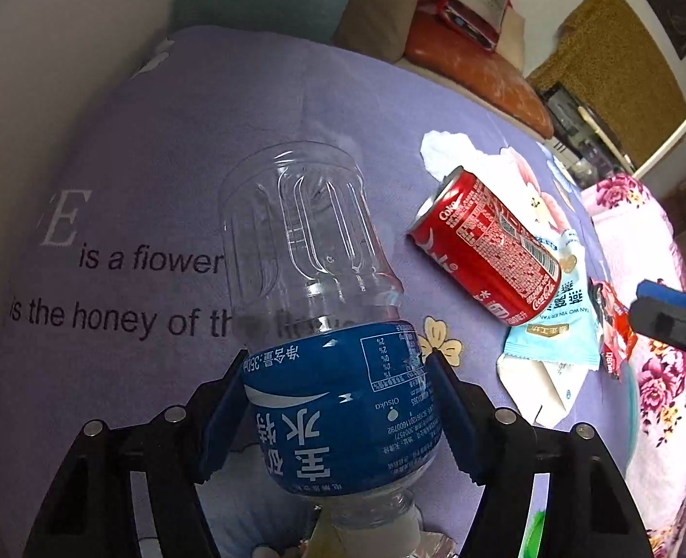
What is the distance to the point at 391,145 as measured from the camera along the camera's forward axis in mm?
216

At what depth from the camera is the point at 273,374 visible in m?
0.078

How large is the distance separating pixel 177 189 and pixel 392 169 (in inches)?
5.65

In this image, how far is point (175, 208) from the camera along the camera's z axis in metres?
0.140

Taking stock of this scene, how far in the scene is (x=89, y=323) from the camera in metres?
0.104

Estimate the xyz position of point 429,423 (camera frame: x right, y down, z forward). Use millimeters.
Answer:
(26, 43, 79)

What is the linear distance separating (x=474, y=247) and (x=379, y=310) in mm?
84

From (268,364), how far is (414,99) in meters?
0.290

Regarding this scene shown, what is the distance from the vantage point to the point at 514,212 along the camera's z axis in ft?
0.772

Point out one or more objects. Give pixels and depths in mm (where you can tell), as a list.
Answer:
- clear plastic bottle [318,305]
- red cola can [489,252]: 146 mm

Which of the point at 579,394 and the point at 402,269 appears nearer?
the point at 402,269

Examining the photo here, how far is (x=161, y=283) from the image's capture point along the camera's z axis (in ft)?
0.410

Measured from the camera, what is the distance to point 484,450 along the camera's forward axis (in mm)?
63

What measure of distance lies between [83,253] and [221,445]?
0.124 metres

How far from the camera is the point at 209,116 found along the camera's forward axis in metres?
0.169

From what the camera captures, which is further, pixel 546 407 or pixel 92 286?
pixel 546 407

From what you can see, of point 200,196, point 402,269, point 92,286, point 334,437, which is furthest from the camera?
point 402,269

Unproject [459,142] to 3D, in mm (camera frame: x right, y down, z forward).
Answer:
(98, -115, 221)
